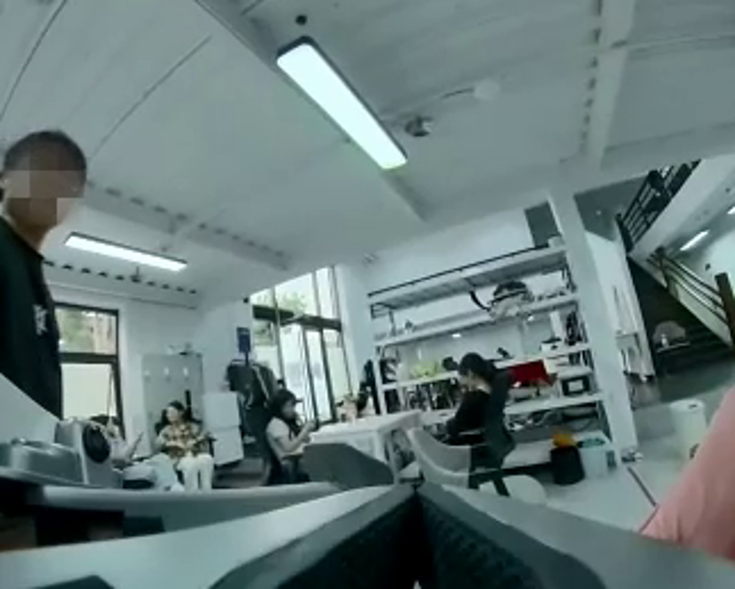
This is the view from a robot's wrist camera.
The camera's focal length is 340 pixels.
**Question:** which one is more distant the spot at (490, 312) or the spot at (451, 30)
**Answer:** The spot at (490, 312).

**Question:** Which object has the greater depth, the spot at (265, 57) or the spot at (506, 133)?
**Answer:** The spot at (506, 133).

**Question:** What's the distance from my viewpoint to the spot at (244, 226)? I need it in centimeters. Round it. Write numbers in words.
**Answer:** Three hundred seventy-one centimetres.

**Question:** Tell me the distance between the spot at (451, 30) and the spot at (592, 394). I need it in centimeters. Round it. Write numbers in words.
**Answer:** Two hundred seventy-seven centimetres.

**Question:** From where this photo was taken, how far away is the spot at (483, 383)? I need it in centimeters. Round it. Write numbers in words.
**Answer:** Two hundred seven centimetres.

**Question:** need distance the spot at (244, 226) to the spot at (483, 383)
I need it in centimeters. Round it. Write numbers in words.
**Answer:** Two hundred ninety-five centimetres.

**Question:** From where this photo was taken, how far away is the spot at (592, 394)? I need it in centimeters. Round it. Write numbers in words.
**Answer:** Two hundred thirty centimetres.

